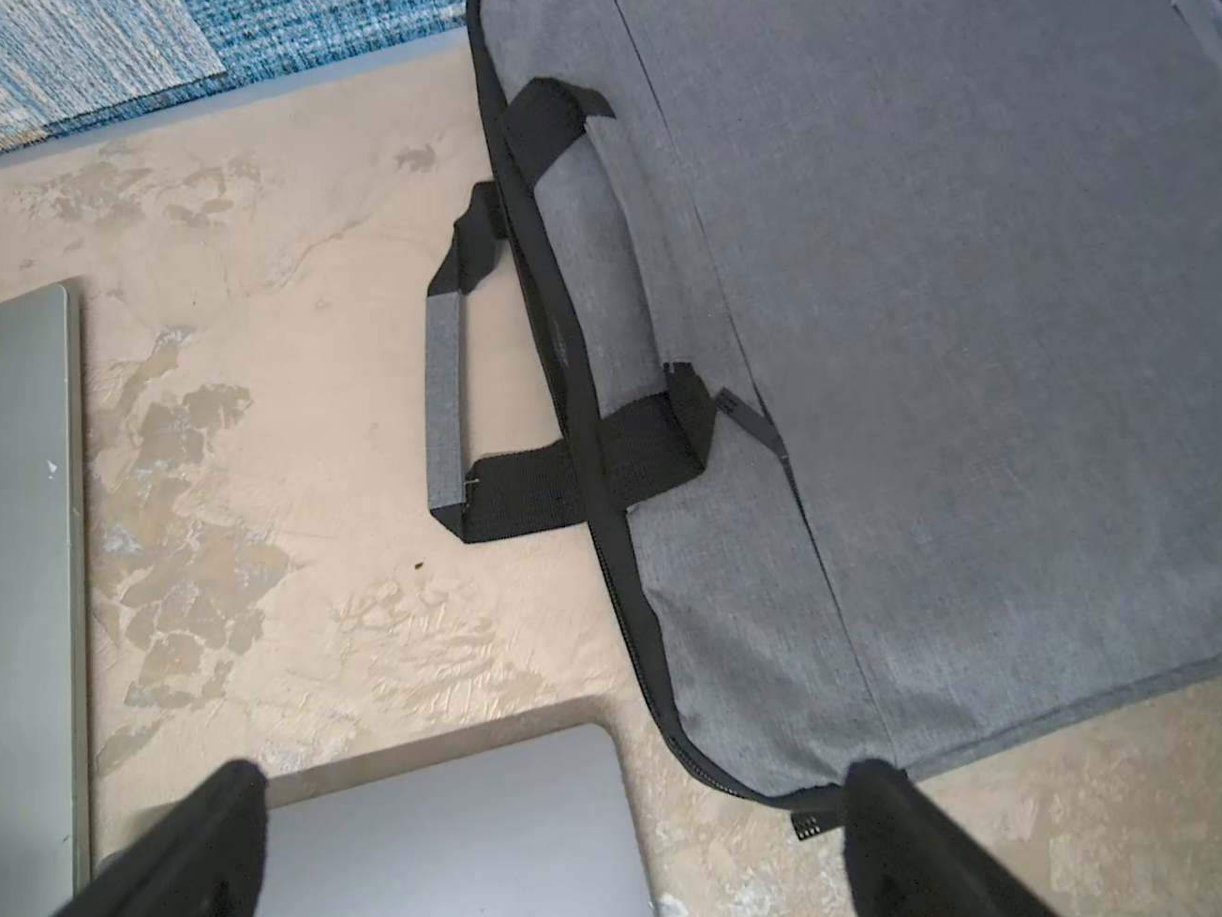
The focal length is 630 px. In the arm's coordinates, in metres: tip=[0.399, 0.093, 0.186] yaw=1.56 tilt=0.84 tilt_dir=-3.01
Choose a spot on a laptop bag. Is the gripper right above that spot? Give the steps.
Laptop bag: pixel (1030, 327)
Spot straight below the gripper: (621, 746)
Gap right in the picture ~ 0.166 m
Gap up in the picture ~ 0.146 m
Picture right, in the arm's axes = (cos(yaw), sin(yaw)) = (cos(1.56), sin(1.56)) = (0.011, 1.000)
Picture up, in the arm's axes = (-sin(yaw), cos(yaw)) = (-1.000, 0.011)
Move = gap right * picture right + gap up * picture up = 0.166 * (0.011, 1.000) + 0.146 * (-1.000, 0.011) = (-0.144, 0.168) m
New position = tip + move = (0.399, 0.093) + (-0.144, 0.168) = (0.255, 0.261) m
Distance to move = sqrt((-0.144)**2 + 0.168**2) = 0.221 m
Lined up (within 0.02 m)? 0.221 >= 0.02, so no
